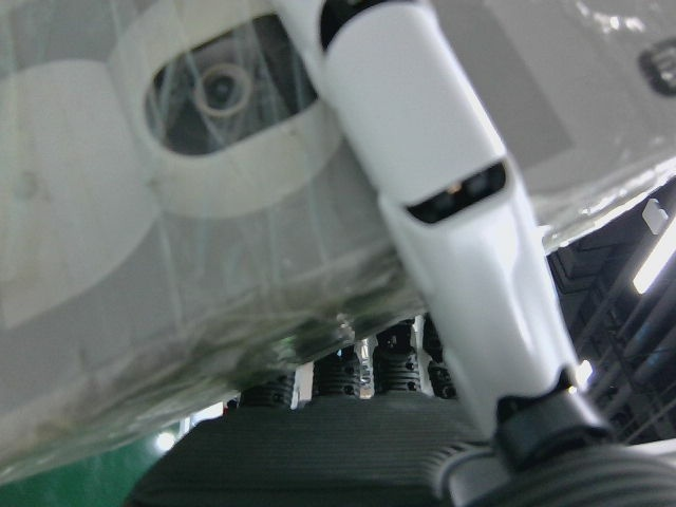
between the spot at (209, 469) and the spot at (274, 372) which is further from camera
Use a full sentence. Of the spot at (209, 469) and the spot at (274, 372), the one sitting further away is the spot at (274, 372).
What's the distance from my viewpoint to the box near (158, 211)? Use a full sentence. Looking through the camera, the box near (158, 211) is about 95 mm away.
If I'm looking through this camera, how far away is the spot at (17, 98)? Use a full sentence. From where the picture was taken, the spot at (17, 98) is about 106 mm away.
